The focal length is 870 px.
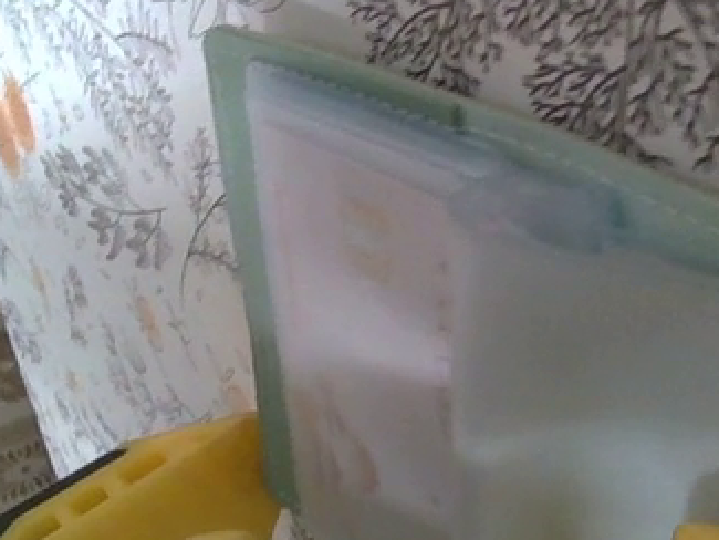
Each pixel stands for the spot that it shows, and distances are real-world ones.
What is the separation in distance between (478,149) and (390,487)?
0.07m

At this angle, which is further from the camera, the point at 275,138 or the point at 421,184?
the point at 275,138

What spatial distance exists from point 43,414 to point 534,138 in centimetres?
44.8

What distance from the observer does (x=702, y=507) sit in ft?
0.30

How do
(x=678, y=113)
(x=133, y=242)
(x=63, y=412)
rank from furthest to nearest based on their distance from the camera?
(x=63, y=412), (x=133, y=242), (x=678, y=113)

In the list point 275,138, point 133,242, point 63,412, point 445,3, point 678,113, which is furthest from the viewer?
point 63,412

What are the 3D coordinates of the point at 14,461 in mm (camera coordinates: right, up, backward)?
(-222, -124, -590)

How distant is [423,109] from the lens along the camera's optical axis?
0.11m

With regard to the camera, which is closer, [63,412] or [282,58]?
[282,58]

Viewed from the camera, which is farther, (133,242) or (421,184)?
(133,242)

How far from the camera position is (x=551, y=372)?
102mm

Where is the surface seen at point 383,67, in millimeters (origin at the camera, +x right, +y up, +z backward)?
(4, 29, -125)

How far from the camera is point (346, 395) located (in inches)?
5.81

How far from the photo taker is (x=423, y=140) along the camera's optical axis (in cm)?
11.1

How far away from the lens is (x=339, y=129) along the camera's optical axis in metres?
0.12

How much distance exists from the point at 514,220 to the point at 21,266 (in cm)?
35.6

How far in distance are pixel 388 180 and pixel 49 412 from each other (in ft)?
1.33

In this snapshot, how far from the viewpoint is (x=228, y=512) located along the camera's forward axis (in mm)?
191

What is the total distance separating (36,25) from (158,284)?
8.9 centimetres

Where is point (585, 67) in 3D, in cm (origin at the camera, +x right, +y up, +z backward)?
(2.5, 2.2, -9.3)

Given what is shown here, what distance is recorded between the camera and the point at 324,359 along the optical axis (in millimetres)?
149

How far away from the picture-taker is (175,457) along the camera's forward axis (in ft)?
0.61

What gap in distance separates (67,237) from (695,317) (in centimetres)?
27.4
